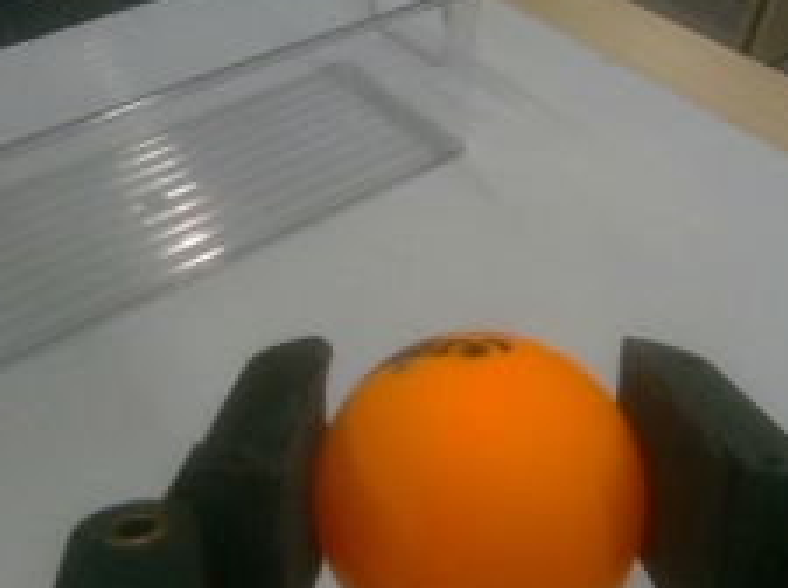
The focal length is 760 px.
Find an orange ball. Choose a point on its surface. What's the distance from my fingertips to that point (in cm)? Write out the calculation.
Where the fingertips would meet: pixel (465, 390), depth: about 11.2 cm
Orange ball: pixel (481, 470), depth: about 7.2 cm
Ahead = object depth - fingertip depth = 7.2 - 11.2 = -4.0 cm
Right of the fingertips: about -0.2 cm
Down from the fingertips: about 0.5 cm
Total distance = sqrt(ahead^2 + right^2 + down^2) = sqrt((-4.0)^2 + (-0.2)^2 + 0.5^2) = 4.0 cm
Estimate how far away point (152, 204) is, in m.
0.30
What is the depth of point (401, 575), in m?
0.07
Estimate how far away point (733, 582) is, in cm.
7.0
